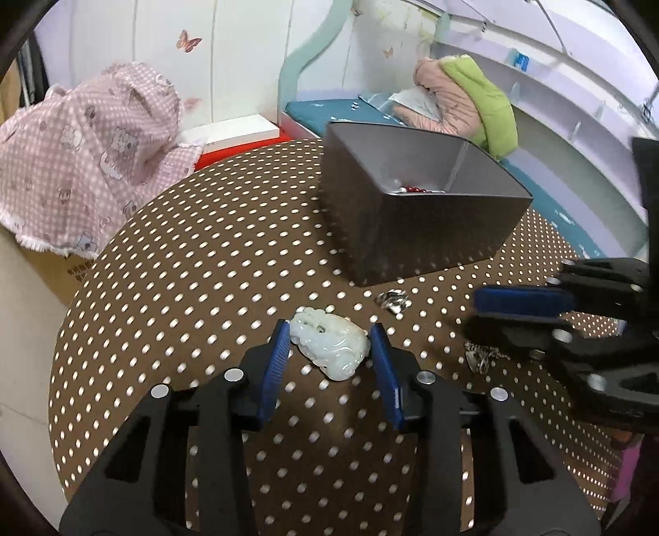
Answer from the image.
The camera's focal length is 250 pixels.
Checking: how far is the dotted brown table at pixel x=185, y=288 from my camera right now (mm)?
approx. 136 mm
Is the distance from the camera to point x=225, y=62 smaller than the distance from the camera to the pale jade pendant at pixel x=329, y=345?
no
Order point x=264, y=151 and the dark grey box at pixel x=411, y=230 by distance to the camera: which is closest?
the dark grey box at pixel x=411, y=230
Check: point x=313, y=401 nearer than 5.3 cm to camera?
no
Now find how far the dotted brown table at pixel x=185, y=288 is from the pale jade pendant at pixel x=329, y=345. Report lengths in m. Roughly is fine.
approx. 0.09 m
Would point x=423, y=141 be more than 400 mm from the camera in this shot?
no
